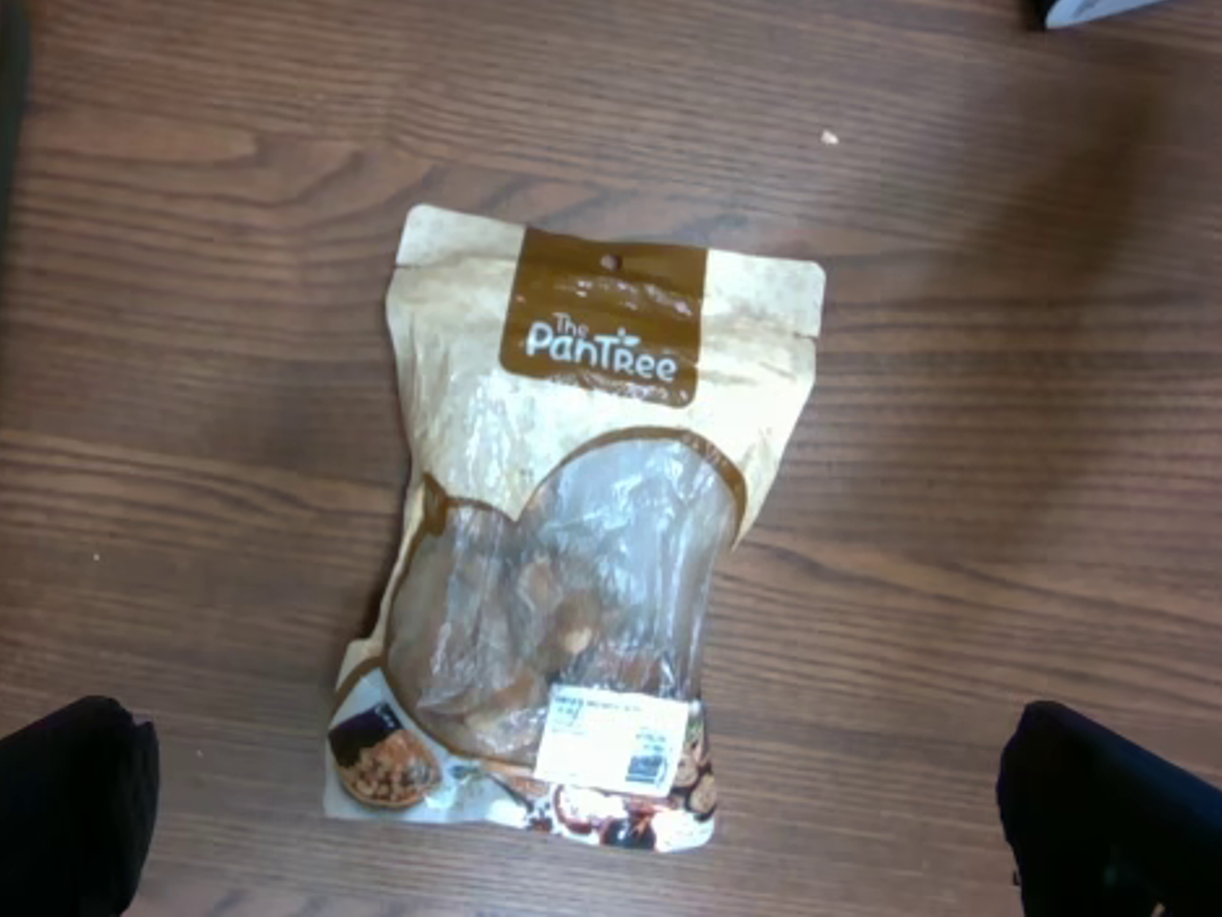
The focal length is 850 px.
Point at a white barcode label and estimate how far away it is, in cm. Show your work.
Location: (613, 735)
Edges: (546, 730), (677, 751)
Size in the image = √((677 - 546)² + (751 - 730)²) = 133 px
Physical size ≈ 4.7 cm
Depth = focal length × physical size / size in the image = 850 × 4.7 / 133 = 30.0 cm
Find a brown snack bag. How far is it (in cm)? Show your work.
Location: (608, 358)
Edges: (534, 827), (612, 243)
Size in the image = √((612 - 534)² + (827 - 243)²) = 589 px
Physical size ≈ 21.6 cm
Depth = focal length × physical size / size in the image = 850 × 21.6 / 589 = 31.2 cm
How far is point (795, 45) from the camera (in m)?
0.331
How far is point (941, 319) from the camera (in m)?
0.336
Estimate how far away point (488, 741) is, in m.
0.296
